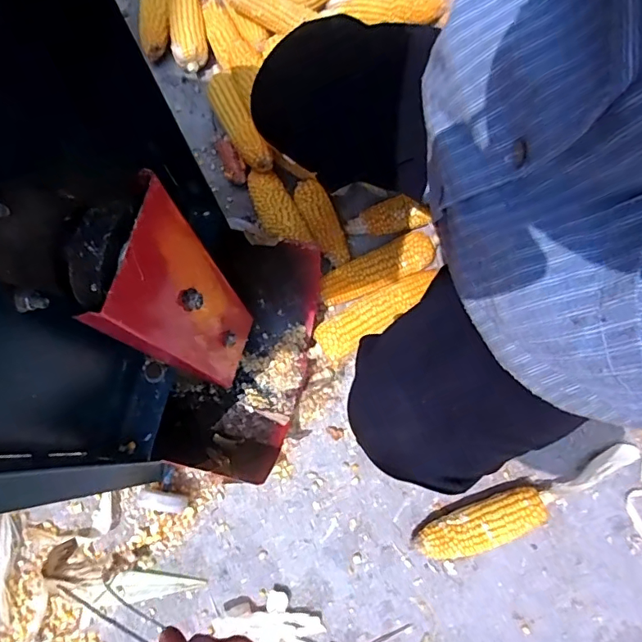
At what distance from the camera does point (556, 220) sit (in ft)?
0.792

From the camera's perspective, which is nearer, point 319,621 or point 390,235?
point 319,621

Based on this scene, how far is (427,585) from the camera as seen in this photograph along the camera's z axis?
658 millimetres

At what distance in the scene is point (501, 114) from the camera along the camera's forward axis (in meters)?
0.262

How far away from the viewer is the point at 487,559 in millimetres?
667

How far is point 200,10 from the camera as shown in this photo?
0.852 metres

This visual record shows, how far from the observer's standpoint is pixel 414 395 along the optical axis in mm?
377

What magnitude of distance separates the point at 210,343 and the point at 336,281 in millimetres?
202

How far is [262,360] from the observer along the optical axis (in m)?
0.702

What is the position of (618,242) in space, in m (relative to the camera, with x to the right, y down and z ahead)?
(0.121, -0.032, 0.204)

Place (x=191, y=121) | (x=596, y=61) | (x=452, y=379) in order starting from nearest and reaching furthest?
(x=596, y=61), (x=452, y=379), (x=191, y=121)

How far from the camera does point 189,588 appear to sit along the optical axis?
0.661 m

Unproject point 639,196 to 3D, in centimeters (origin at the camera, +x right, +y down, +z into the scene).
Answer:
(12.8, -5.0, 20.2)

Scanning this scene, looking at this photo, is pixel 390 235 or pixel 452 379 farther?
pixel 390 235

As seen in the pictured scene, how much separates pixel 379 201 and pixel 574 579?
23.13 inches

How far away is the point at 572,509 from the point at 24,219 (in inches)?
28.49

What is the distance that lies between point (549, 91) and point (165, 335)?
1.890 ft

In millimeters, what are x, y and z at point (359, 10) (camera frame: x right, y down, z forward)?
(65, -525, 840)

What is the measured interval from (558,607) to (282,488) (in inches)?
15.52

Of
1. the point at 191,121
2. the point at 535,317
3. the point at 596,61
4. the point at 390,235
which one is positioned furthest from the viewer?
the point at 191,121

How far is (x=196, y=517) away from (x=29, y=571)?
24.1 cm

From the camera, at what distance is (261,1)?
2.611ft
